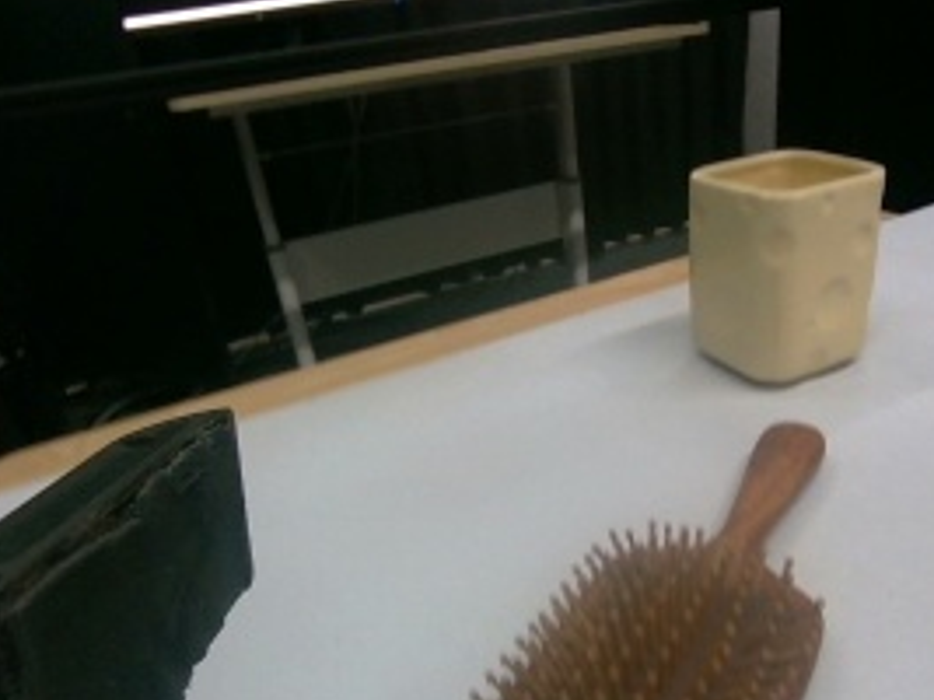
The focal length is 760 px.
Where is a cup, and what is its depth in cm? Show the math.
Position in the image: (785, 264)
Edges: (690, 267), (872, 267)
Size in the image = 872 - 690 = 182 px
Real size ≈ 9.8 cm
Distance = focal length × real size / size in the image = 760 × 9.8 / 182 = 40.9 cm
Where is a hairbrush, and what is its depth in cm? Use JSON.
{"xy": [659, 670], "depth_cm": 22.1}
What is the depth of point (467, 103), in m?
1.835
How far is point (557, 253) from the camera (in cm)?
245.6
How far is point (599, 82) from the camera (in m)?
2.332
